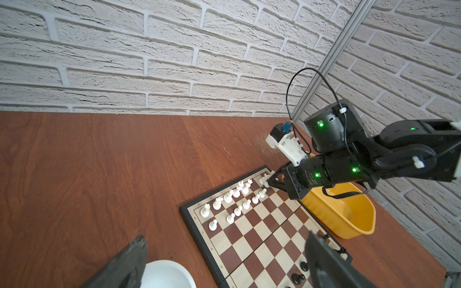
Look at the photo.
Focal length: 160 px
How far in front of the tool tip does the board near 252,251 sit along the approach axis, ignoring sideways offset?
A) 30.1 centimetres B) 6.3 centimetres C) 13.7 centimetres
Answer: C) 13.7 centimetres
In gripper-forward terms, how far away is the white pawn near 213,224 from the tips?
A) 5.5 centimetres B) 9.4 centimetres C) 27.4 centimetres D) 16.0 centimetres
Answer: D) 16.0 centimetres
Is the white pawn near 213,224 on the left or right of the gripper as seen in the photo?
A) right B) left
Answer: B) left
Aligning with the board. Lateral correction? Vertical correction?
A) 5.3 centimetres left; 21.9 centimetres up B) 5.3 centimetres left; 21.9 centimetres down C) 5.3 centimetres right; 21.9 centimetres down D) 5.3 centimetres right; 21.9 centimetres up
Answer: C) 5.3 centimetres right; 21.9 centimetres down
